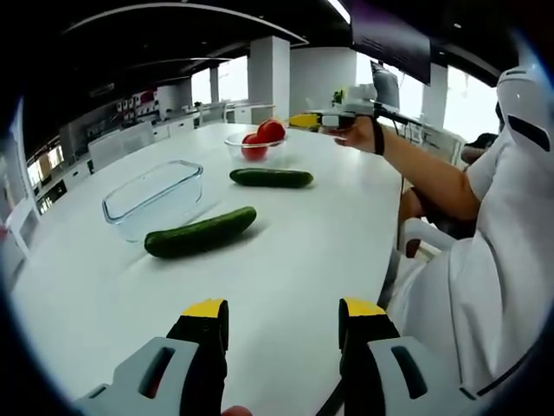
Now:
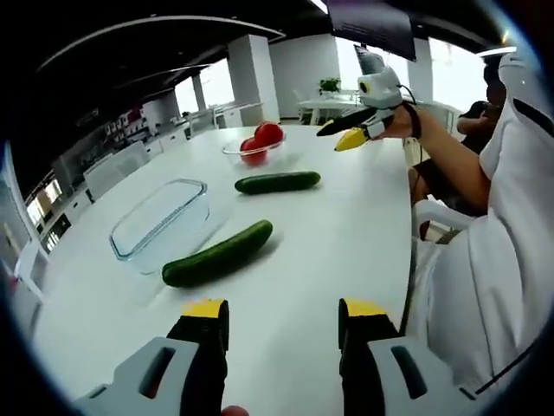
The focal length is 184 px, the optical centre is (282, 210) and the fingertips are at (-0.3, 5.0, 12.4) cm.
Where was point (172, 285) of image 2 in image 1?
[153, 254]
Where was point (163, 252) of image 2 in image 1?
[150, 222]
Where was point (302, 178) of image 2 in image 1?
[296, 177]
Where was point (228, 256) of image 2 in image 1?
[209, 234]
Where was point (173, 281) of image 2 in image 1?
[154, 249]
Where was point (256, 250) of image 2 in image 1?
[238, 232]
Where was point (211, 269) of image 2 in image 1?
[193, 244]
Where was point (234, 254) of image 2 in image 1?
[216, 232]
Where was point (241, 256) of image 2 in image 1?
[223, 236]
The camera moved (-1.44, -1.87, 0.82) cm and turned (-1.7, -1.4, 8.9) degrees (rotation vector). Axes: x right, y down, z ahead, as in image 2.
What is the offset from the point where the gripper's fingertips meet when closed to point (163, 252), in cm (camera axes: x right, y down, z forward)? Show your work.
Match in image 1: (150, 222)
Lens distortion: large, but it mostly cancels out here
Without the rotation = (150, 222) rotated by (1.7, 1.4, -8.9) degrees = (160, 236)
Parallax in y = 236 - 252 = -16 px
Pixels from centre = 236 - 210 = 26 px
Depth = (focal length × move down - pixels from centre × move ahead) / parallax = (184 × (-1.87) - 26 × 0.82) / (-16) = (-344.08 - 21.32) / (-16) = -365.4 / (-16) = 22.8 cm
Right of the camera ≈ -18.0 cm
Down from the camera ≈ 6.4 cm
Offset = (right, down, depth) - fingertips = (-18.0, 6.4, 22.8) - (-0.3, 5.0, 12.4) = (-17.7, 1.4, 10.4) cm
If I closed now, would that point be between the fingertips? no
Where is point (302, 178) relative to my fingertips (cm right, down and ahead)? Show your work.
Match in image 1: (296, 177)
Lens distortion: small
Without the rotation = (296, 177) rotated by (1.7, 1.4, -8.9) degrees = (295, 169)
Parallax in y = 169 - 178 = -9 px, too small to triangulate
Depth ≈ 32.8 cm
Right of the camera = (x - centre x) × depth / focal length = (302 - 282) × 32.8 / 184 = 3.6 cm
Down from the camera = (y - centre y) × depth / focal length = (178 - 210) × 32.8 / 184 = -5.7 cm
Offset = (right, down, depth) - fingertips = (3.6, -5.7, 32.8) - (-0.3, 5.0, 12.4) = (3.9, -10.7, 20.4) cm
If I closed now, would that point be between the fingertips? no
